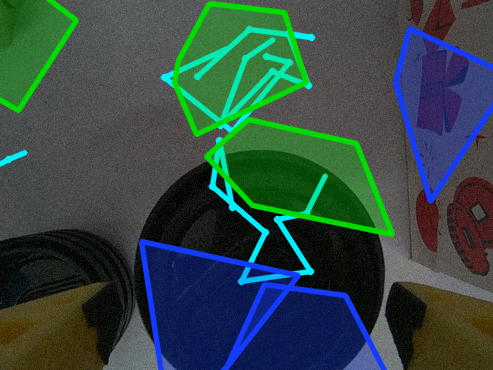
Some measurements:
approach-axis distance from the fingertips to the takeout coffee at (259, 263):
0.8 centimetres
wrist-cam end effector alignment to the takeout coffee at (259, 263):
right 0.3 centimetres and up 0.7 centimetres
